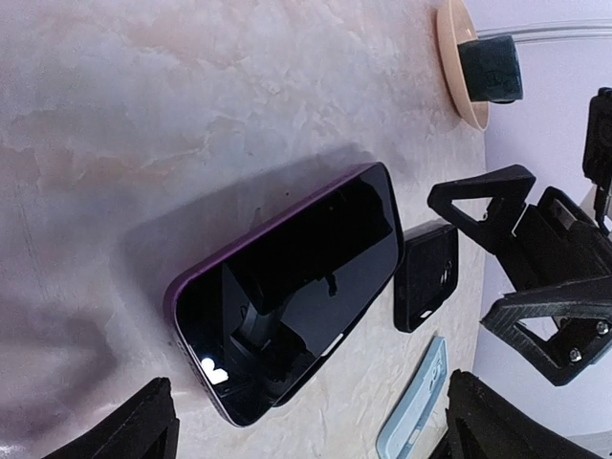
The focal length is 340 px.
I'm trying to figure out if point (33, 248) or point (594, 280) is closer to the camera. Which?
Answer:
Point (33, 248)
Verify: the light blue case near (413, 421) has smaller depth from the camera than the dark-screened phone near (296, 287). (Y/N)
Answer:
N
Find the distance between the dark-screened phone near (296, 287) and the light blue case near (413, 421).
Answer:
Approx. 0.279 meters
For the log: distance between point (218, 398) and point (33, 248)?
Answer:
Approx. 0.080 meters
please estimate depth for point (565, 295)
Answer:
Approx. 0.112 meters
